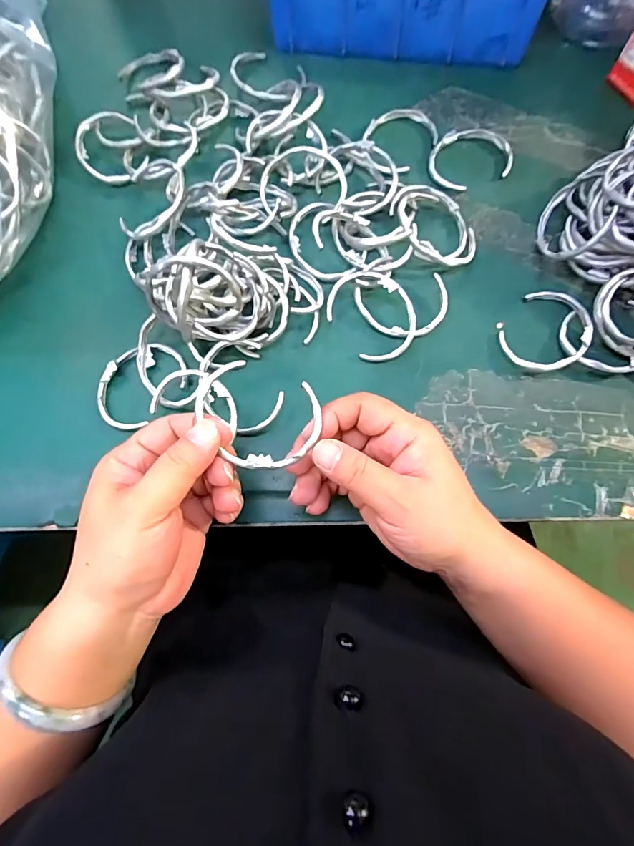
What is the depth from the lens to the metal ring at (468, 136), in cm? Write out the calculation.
Edge pixels: (428, 159), (514, 159)
Actual size across the view: about 7.0 cm
Apparent size = 514 - 428 = 86 px
Focal length: about 430 px
Depth = focal length * actual size / apparent size = 430 * 7.0 / 86 = 35.0 cm
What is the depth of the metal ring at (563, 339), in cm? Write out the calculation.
Edge pixels: (495, 328), (593, 328)
Actual size across the view: about 6.9 cm
Apparent size = 593 - 495 = 98 px
Depth = focal length * actual size / apparent size = 430 * 6.9 / 98 = 30.3 cm
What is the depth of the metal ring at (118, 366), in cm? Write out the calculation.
Edge pixels: (149, 344), (123, 431)
Actual size across the view: about 6.5 cm
Apparent size = sqrt((149 - 123)^2 + (431 - 344)^2) = 91 px
Depth = focal length * actual size / apparent size = 430 * 6.5 / 91 = 30.7 cm
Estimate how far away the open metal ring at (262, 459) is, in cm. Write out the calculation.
Edge pixels: (195, 415), (322, 415)
Actual size across the view: about 6.9 cm
Apparent size = 322 - 195 = 127 px
Depth = focal length * actual size / apparent size = 430 * 6.9 / 127 = 23.4 cm
